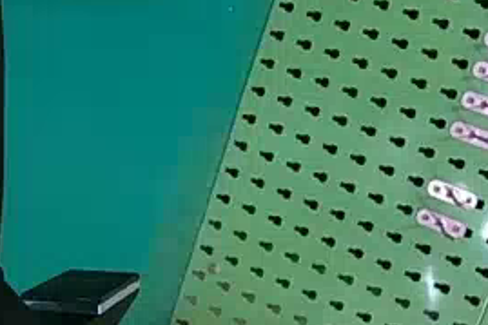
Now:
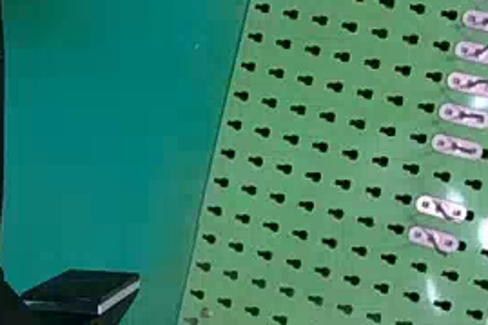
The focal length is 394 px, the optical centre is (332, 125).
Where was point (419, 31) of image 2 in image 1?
[451, 16]
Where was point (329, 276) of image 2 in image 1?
[334, 247]
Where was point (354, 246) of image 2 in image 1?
[361, 220]
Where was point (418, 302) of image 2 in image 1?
[418, 282]
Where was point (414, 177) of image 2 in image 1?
[428, 160]
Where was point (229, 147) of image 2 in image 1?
[250, 113]
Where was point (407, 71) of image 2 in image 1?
[433, 55]
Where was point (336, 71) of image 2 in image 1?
[363, 48]
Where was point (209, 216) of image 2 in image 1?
[226, 177]
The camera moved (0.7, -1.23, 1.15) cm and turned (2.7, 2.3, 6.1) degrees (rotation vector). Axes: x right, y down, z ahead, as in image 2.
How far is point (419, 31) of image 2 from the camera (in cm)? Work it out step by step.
In image 1: (451, 16)
Lens distortion: small
With the camera's turn undone = (451, 16) rotated by (-2.7, -2.3, -6.1) degrees = (422, 26)
Shift in y = 26 - 31 = -5 px, too small to triangulate
Depth by eye ~ 71.2 cm
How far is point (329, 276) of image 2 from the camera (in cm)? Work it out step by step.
In image 1: (334, 247)
Lens distortion: small
With the camera's turn undone = (334, 247) rotated by (-2.7, -2.3, -6.1) degrees = (332, 268)
Shift in y = 268 - 276 = -8 px, too small to triangulate
Depth by eye ~ 73.8 cm
